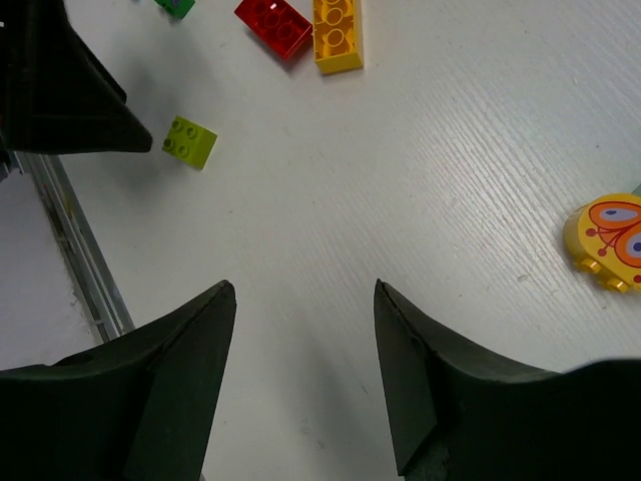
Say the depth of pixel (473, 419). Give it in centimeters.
5.7 cm.
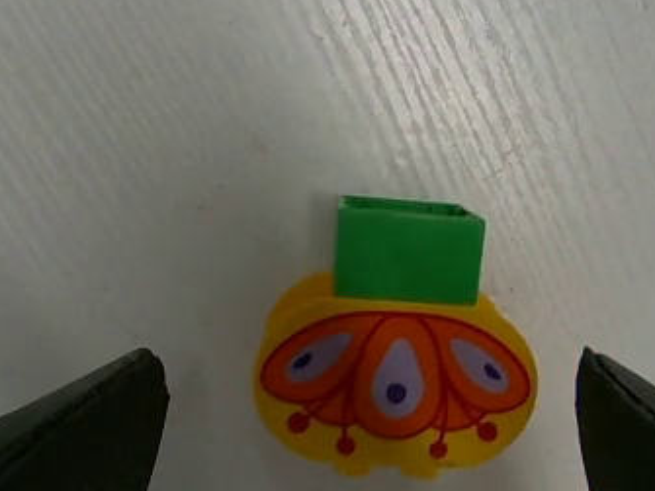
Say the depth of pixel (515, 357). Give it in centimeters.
16.7 cm.
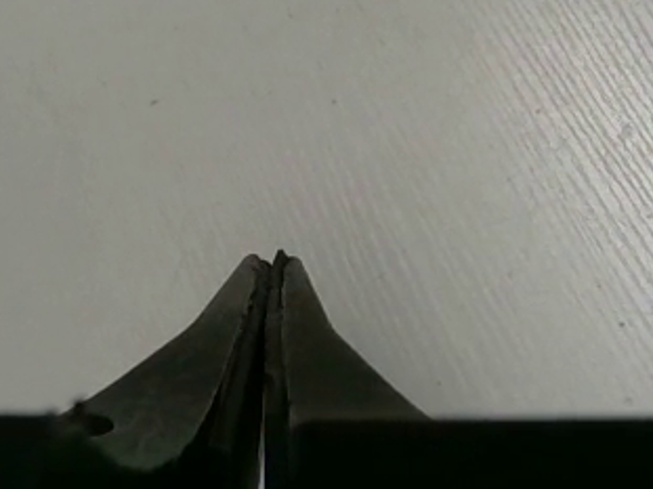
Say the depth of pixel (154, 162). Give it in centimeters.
31.4 cm.
